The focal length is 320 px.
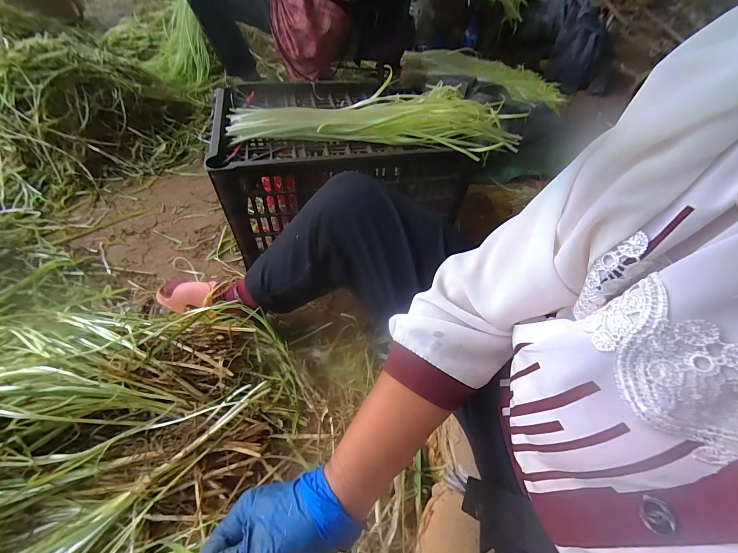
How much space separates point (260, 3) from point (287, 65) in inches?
5.90

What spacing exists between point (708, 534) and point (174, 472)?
1.876 feet

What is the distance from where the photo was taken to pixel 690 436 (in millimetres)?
148

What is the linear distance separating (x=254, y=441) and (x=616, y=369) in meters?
0.515

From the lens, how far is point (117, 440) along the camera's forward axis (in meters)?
0.469

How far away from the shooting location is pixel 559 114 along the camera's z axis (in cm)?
117.9

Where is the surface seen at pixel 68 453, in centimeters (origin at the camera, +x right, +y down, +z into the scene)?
(-42.8, 25.2, 45.1)

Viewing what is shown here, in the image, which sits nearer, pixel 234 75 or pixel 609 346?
pixel 609 346

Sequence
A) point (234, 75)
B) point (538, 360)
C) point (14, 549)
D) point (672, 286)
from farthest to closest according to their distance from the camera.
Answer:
point (234, 75)
point (14, 549)
point (538, 360)
point (672, 286)

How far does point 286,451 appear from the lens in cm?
51.6

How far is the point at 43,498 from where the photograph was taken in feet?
1.437

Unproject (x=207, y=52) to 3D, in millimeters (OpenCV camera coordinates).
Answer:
(-618, -858, 1214)

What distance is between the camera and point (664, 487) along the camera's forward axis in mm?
154

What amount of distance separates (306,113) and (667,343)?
2.131ft

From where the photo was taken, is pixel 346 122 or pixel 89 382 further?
pixel 346 122

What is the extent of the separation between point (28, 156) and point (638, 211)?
1.316m

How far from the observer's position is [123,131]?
94.0 centimetres

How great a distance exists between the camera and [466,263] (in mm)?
268

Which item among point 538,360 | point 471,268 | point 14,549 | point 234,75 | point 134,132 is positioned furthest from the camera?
point 234,75

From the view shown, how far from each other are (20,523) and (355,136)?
783 millimetres

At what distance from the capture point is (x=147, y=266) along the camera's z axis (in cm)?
74.2

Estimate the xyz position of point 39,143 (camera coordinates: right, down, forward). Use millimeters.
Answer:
(-878, -356, 845)

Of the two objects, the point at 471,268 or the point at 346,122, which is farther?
the point at 346,122
